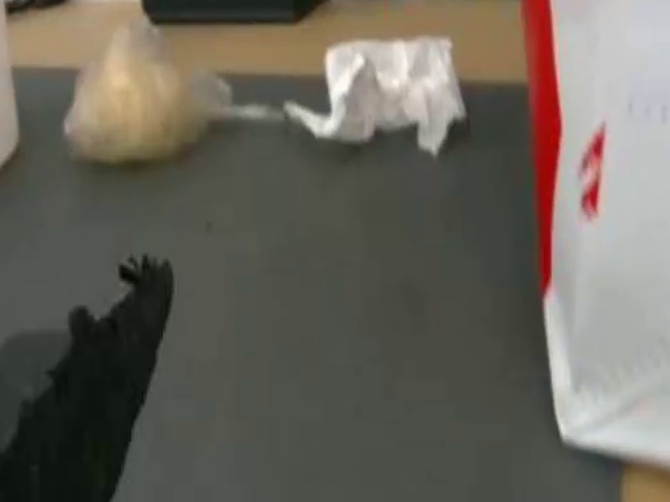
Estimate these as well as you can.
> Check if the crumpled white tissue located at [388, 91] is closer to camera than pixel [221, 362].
Nope.
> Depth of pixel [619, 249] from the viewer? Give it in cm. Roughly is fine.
20 cm.
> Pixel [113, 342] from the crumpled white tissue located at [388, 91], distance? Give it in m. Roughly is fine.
0.36 m.
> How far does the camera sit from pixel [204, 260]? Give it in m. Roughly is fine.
0.35 m.
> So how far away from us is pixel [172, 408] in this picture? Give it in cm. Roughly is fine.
27 cm.
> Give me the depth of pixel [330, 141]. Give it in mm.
452 mm.
